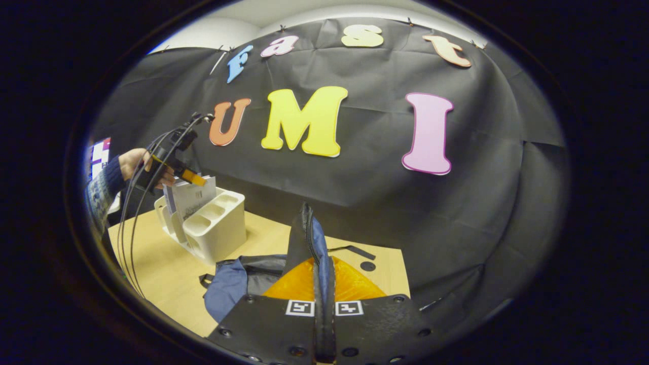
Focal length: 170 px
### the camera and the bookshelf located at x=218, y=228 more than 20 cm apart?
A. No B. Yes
B

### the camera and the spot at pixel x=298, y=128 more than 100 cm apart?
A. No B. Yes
A

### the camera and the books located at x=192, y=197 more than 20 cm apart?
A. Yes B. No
A

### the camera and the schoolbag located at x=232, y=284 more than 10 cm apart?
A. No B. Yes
B

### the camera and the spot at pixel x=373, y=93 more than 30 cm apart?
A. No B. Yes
B

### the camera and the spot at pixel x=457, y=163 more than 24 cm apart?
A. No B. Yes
B

